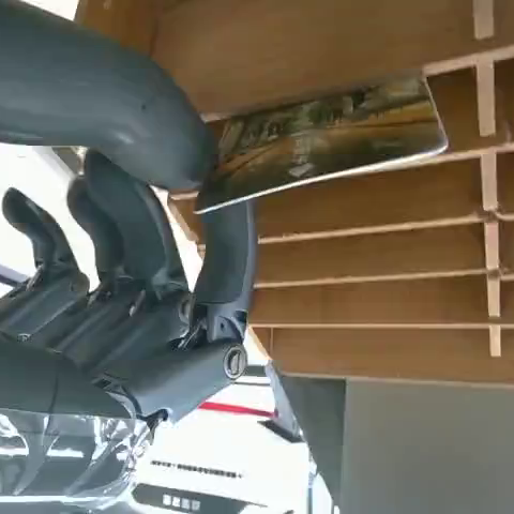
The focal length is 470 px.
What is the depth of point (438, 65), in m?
0.103
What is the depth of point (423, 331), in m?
0.192
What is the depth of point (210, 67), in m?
0.141
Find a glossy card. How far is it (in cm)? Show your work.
Location: (323, 140)
Edge pixels: (216, 165), (437, 111)
Apparent size = sqrt((437 - 216)^2 + (165 - 111)^2) = 228 px
Real size ≈ 5.3 cm
Depth = focal length * real size / apparent size = 470 * 5.3 / 228 = 10.9 cm
